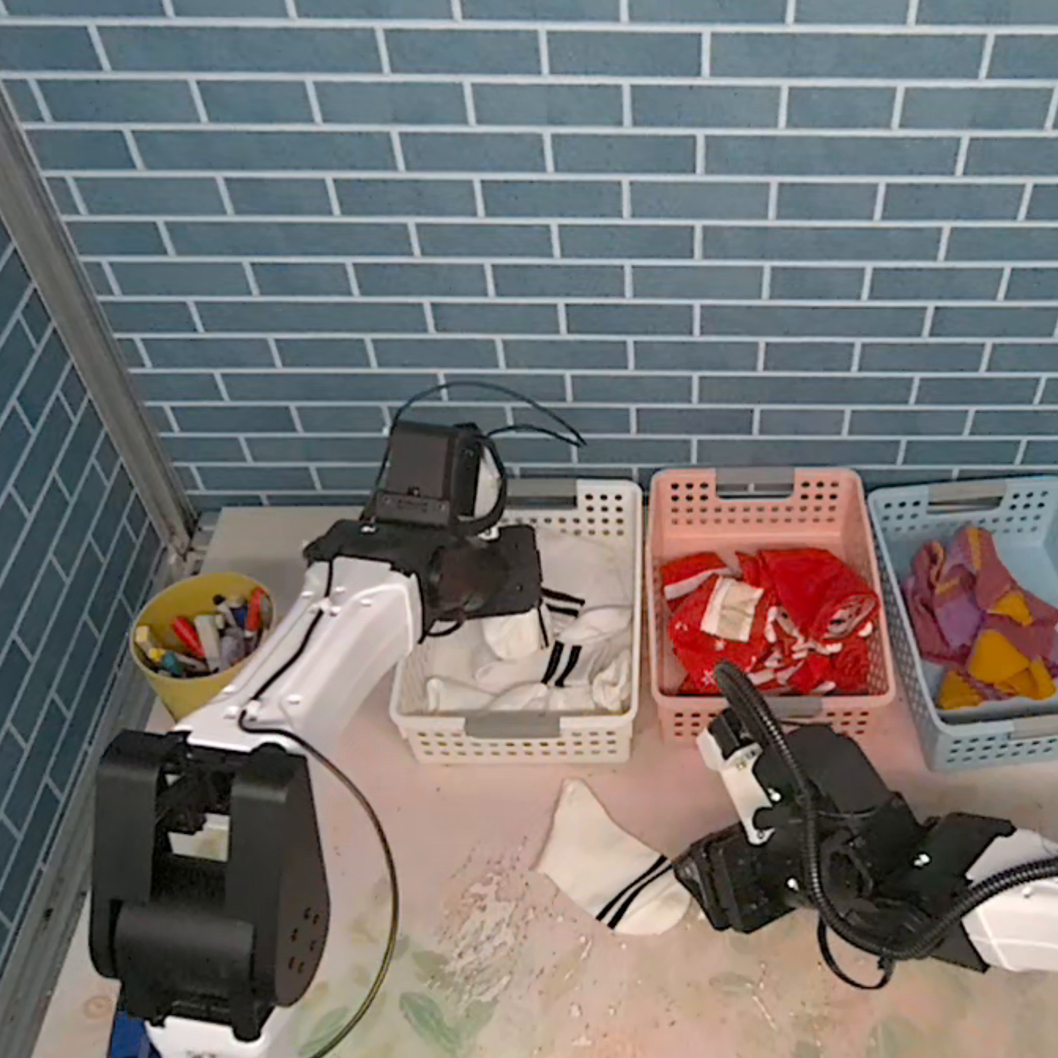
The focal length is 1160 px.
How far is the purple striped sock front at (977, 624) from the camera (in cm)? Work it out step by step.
Edge pixels: (923, 544), (1031, 705)
Actual size ~ 17.8 cm
Apparent size = sqrt((1031 - 923)**2 + (705 - 544)**2) = 194 px
Distance from the camera = focal length * actual size / apparent size = 1160 * 17.8 / 194 = 106.4 cm
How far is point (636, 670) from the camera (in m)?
1.008
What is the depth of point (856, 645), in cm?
106.9
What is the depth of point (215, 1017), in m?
0.558
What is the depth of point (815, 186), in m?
0.973
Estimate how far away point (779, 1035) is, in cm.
88.9
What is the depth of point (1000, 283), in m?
1.052
